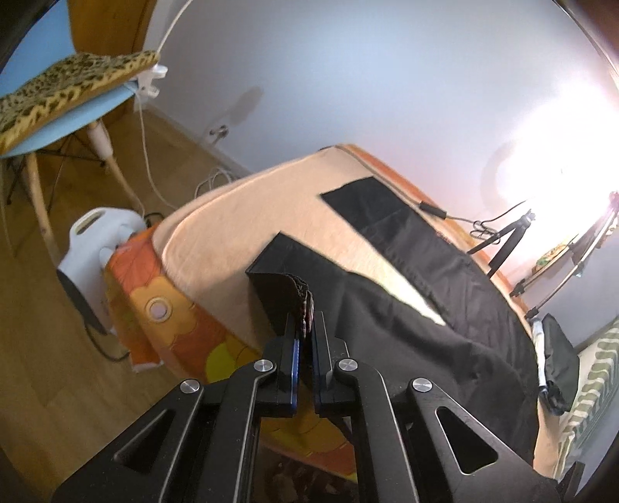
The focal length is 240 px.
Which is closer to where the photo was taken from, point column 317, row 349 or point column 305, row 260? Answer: Point column 317, row 349
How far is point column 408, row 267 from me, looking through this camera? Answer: Roughly 318mm
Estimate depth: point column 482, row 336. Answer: Roughly 303mm
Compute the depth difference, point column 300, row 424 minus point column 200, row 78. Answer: Roughly -570mm
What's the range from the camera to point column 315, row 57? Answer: Roughly 513mm
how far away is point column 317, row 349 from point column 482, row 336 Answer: Roughly 367mm
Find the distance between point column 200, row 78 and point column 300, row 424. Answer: Roughly 1132mm
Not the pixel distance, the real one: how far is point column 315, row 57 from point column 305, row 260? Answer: Roughly 639mm
